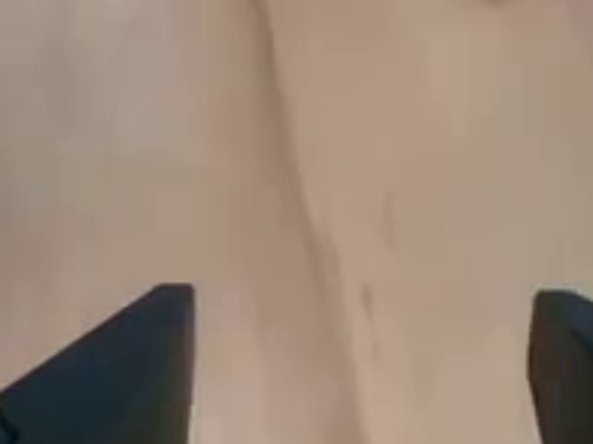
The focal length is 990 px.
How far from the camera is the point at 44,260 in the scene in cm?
28.3

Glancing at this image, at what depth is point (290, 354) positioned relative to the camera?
0.838 feet

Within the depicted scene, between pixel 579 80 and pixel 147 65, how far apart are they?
0.446 ft

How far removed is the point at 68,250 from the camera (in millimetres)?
284

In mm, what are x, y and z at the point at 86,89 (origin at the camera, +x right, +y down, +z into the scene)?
(-68, -43, 317)

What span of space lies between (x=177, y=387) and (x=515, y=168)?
0.197m

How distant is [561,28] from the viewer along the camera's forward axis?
0.986 feet

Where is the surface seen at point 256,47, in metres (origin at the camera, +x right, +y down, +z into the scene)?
(-0.013, -0.057, 0.316)

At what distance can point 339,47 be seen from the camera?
1.017 feet

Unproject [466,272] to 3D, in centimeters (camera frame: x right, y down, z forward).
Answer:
(4.5, 1.3, 26.0)

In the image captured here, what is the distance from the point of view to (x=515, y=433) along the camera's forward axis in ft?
0.772

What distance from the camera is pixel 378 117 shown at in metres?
0.293

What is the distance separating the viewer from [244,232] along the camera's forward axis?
0.278m

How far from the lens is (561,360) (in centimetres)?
9.6

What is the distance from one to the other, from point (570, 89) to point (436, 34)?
46 millimetres
